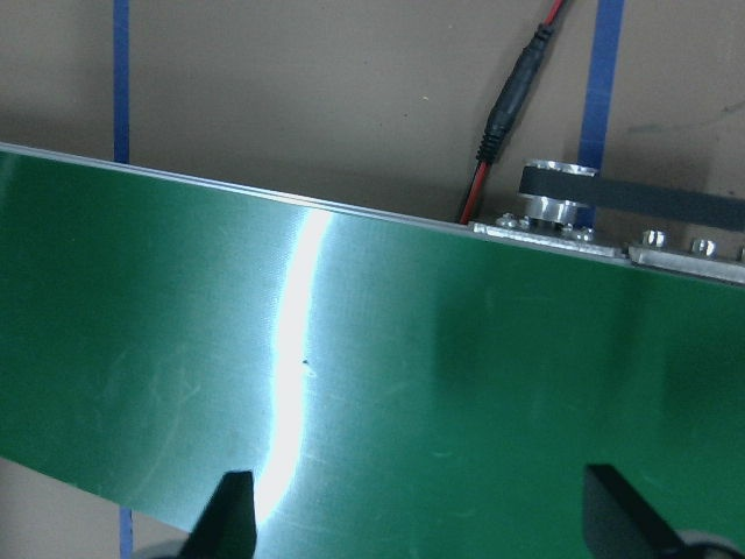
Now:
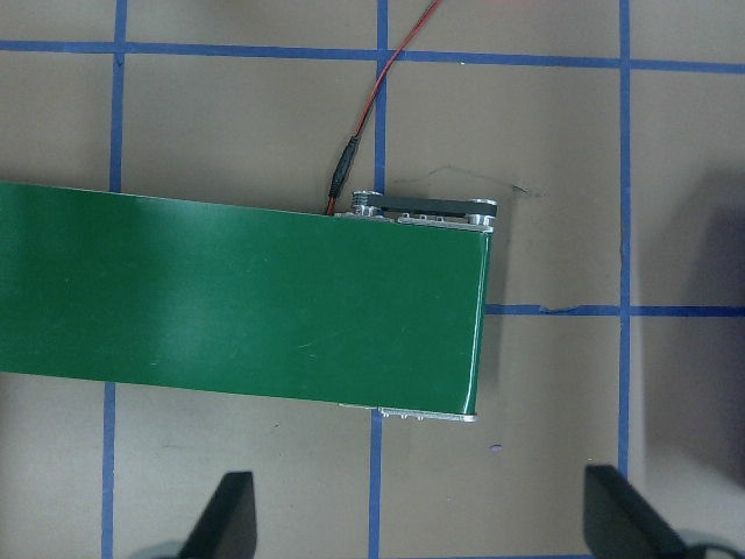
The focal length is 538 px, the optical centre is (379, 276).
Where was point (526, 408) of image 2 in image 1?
out of view
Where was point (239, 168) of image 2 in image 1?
[310, 98]
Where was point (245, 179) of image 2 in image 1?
[319, 121]
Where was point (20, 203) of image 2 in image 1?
out of view
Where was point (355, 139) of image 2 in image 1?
[548, 31]
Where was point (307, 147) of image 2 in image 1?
[442, 52]
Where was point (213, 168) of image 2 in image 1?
[266, 98]
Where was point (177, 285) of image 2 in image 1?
[157, 342]
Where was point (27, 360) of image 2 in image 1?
out of view
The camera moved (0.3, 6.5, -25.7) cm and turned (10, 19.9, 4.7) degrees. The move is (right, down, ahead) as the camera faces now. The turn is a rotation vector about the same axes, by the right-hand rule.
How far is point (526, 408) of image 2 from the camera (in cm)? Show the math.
In image 1: out of view, so can't triangulate
Estimated depth ≈ 51.7 cm
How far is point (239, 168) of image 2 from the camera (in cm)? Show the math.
In image 1: (310, 98)
Lens distortion: small
Without the rotation = (310, 98) rotated by (-10, -19.9, -4.7) degrees = (98, 199)
Parallax in x = 98 - 239 = -141 px
Pixels from centre = 98 - 379 = -281 px
Depth = (focal length × move right - pixels from centre × move ahead) / parallax = (538 × 0.3 - (-281) × (-25.7)) / (-141) = (161.4 - 7221.7) / (-141) = -7060.3 / (-141) = 50.1 cm
